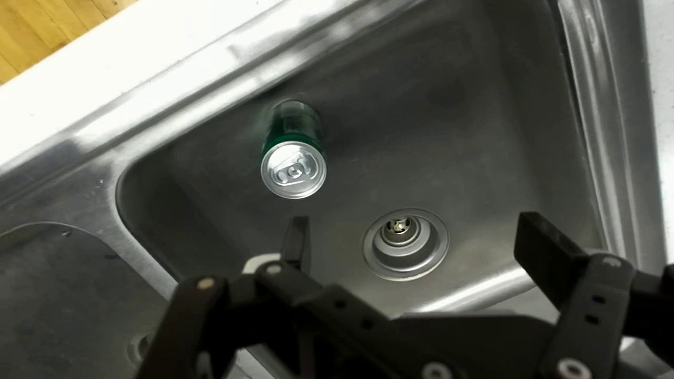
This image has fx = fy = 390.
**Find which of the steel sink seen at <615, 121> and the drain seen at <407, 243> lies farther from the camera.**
the drain

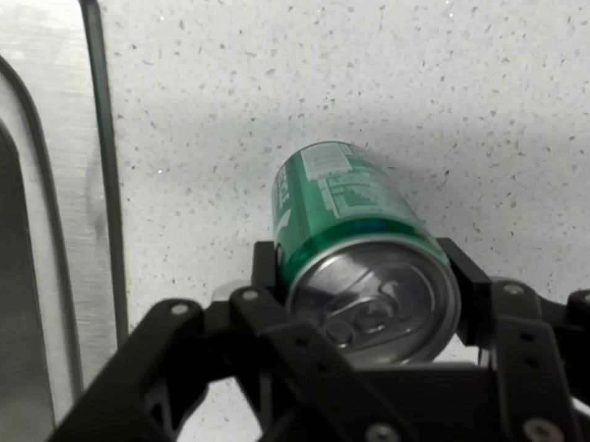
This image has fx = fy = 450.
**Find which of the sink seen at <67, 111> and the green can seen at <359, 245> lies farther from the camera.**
the sink

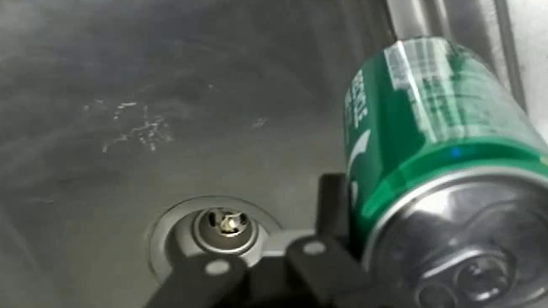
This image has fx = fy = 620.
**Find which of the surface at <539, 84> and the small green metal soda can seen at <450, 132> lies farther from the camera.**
the surface at <539, 84>

